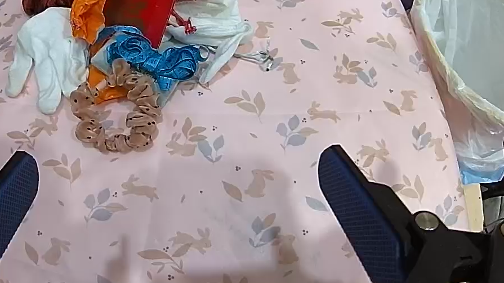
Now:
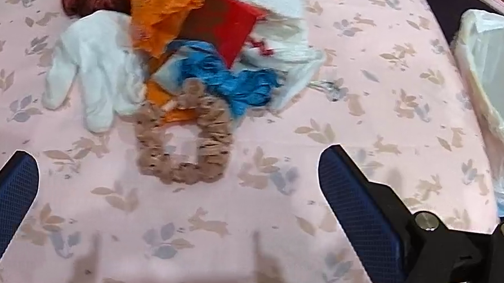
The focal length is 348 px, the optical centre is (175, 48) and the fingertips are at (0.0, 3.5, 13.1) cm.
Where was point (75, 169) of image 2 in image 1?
[31, 146]
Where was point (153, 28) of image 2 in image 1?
[81, 18]
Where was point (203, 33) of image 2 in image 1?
[129, 18]
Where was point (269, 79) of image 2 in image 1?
[191, 54]
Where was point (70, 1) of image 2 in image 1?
[28, 2]
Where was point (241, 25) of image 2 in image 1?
[161, 7]
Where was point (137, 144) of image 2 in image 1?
[77, 120]
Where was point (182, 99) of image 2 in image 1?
[111, 78]
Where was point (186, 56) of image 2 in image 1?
[115, 40]
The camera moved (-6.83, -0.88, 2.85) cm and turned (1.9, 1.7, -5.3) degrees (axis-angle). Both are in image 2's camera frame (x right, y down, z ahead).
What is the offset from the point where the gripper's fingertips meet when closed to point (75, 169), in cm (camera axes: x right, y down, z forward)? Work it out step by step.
In image 1: (31, 146)
Lens distortion: too large to triangulate
Estimated depth ≈ 24.4 cm
Right of the camera ≈ -7.6 cm
Down from the camera ≈ 9.1 cm
From the fingertips = (right, down, depth) − fingertips = (-7.6, 9.1, 24.4) − (0.0, 3.5, 13.1) = (-7.6, 5.6, 11.3) cm
Between the fingers? no
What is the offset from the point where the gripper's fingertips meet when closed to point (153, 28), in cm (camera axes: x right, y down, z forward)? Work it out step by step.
In image 1: (81, 18)
Lens distortion: small
Corrected for the turn = (81, 18) rotated by (-1.9, -1.7, 5.3) degrees = (73, 20)
Disparity in x = 73 − 153 = -80 px
Pixels from centre = 73 − 175 = -102 px
Depth = (focal length × move right − pixels from centre × move ahead) ÷ disparity = (348 × (-6.83) − (-102) × 2.85) ÷ (-80) = (-2376.84 − (-290.7)) ÷ (-80) = -2086.14 ÷ (-80) = 26.1 cm
Right of the camera = (x − centre x) × depth ÷ focal length = (153 − 175) × 26.1 ÷ 348 = -1.7 cm
Down from the camera = (y − centre y) × depth ÷ focal length = (28 − 48) × 26.1 ÷ 348 = -1.5 cm
From the fingertips = (right, down, depth) − fingertips = (-1.7, -1.5, 26.1) − (0.0, 3.5, 13.1) = (-1.7, -5.0, 13.0) cm
Between the fingers? no
